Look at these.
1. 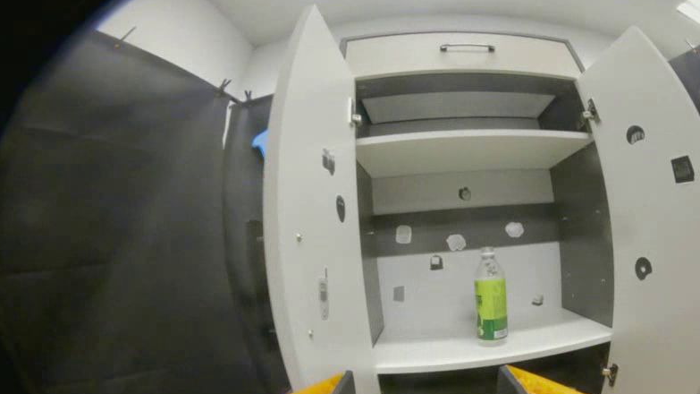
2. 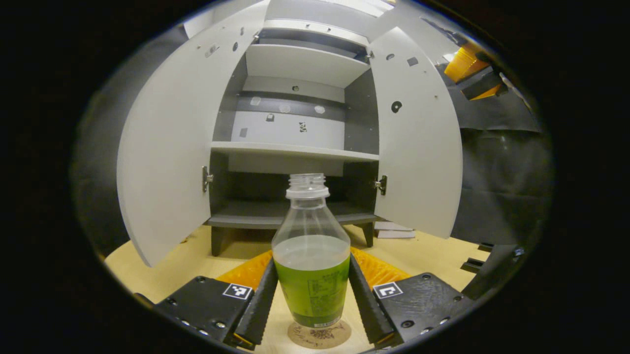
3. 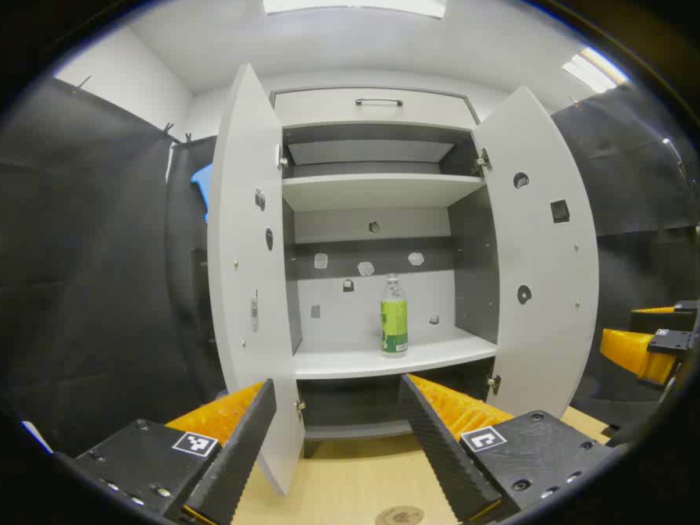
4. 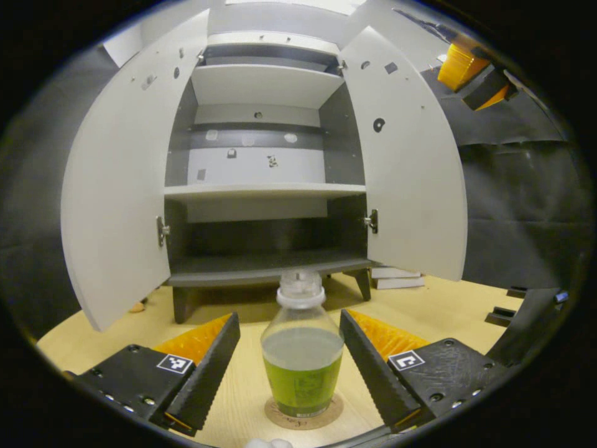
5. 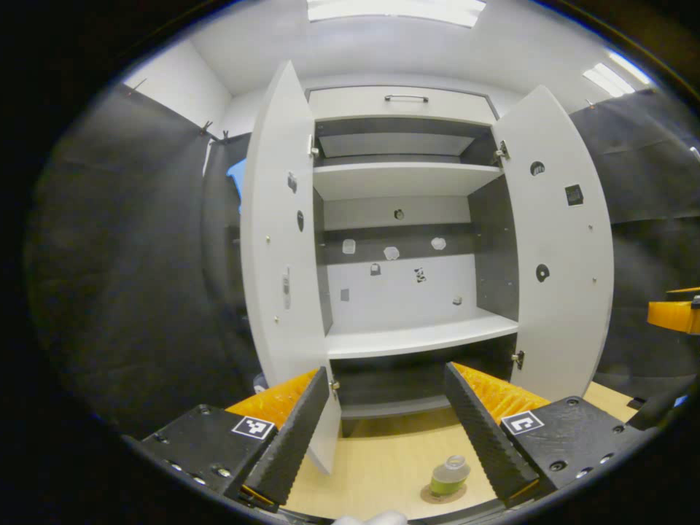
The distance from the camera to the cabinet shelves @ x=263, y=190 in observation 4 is 367 millimeters.
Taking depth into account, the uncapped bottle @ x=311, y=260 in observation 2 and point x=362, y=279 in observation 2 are 39 millimeters apart.
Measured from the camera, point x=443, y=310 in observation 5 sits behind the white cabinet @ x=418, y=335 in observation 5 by 177 millimeters.
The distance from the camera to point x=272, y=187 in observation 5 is 248 millimeters.
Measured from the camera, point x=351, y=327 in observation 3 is 689 millimeters away.
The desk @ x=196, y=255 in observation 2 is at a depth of 297 millimeters.
